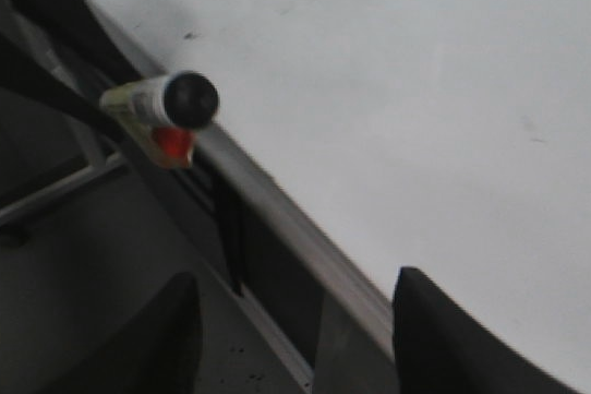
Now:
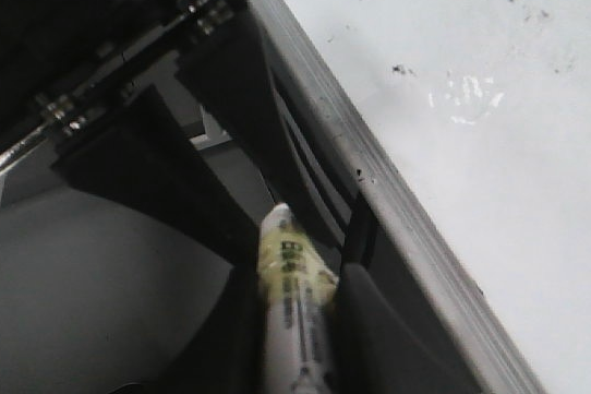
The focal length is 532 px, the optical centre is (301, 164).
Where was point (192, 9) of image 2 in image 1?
moved
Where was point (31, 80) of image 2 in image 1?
moved
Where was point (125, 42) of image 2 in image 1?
moved
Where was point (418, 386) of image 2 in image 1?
on the gripper
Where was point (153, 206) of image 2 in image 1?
moved
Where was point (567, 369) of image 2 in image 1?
[323, 208]
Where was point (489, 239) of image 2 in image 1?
[264, 139]
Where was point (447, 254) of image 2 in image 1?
[238, 157]
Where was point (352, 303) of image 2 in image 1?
on the gripper
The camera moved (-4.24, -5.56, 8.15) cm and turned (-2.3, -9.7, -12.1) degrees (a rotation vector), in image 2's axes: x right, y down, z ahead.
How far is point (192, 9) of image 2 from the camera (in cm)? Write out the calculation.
In image 1: it moved, so can't triangulate
Depth by eye ≈ 13.9 cm
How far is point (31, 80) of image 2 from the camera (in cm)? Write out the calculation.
In image 1: it moved, so can't triangulate
Depth by eye ≈ 13.4 cm
